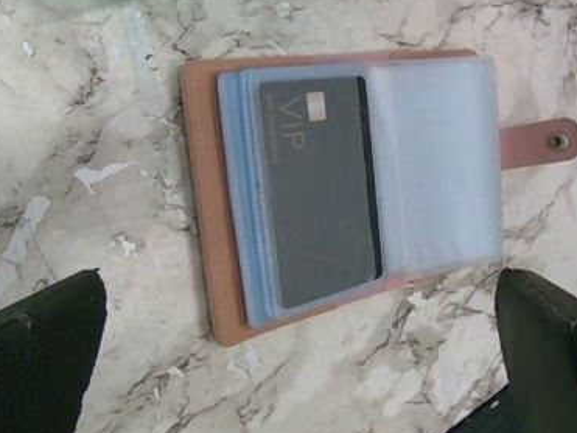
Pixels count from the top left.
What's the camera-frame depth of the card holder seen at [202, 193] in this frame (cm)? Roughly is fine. 24 centimeters
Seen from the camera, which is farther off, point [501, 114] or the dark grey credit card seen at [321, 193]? point [501, 114]
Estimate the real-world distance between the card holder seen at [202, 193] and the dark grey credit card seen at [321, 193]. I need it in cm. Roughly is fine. 5 centimeters
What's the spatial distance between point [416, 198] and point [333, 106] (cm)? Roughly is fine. 6 centimeters
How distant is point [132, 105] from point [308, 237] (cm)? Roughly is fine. 8 centimeters
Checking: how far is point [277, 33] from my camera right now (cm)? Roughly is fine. 26 centimeters
